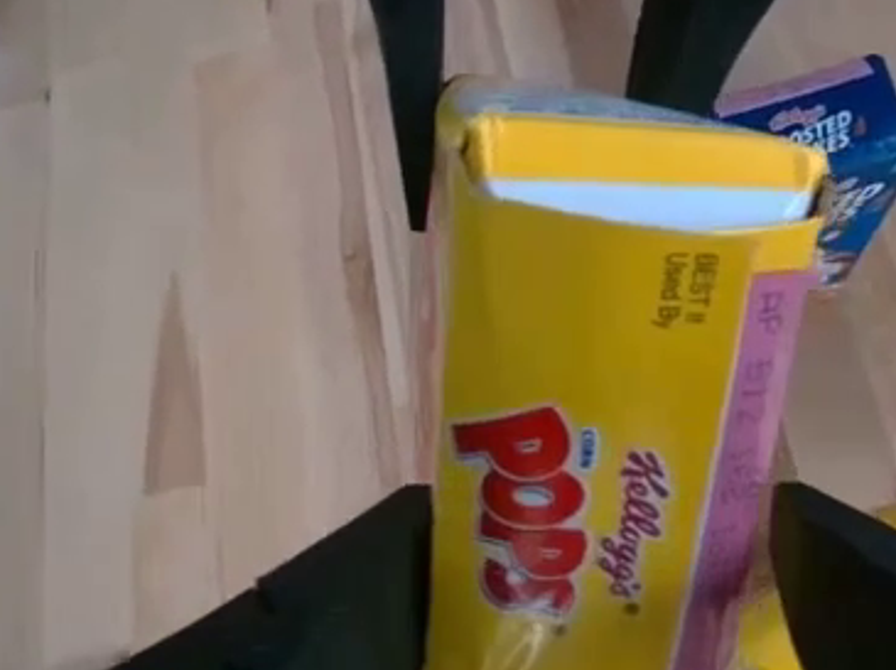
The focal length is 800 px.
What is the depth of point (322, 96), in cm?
43.9
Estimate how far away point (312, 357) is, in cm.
39.3
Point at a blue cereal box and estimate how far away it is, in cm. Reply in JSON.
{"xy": [830, 109], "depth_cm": 26.4}
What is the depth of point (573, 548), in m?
0.085
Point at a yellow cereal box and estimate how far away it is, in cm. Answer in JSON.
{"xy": [634, 222], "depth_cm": 7.3}
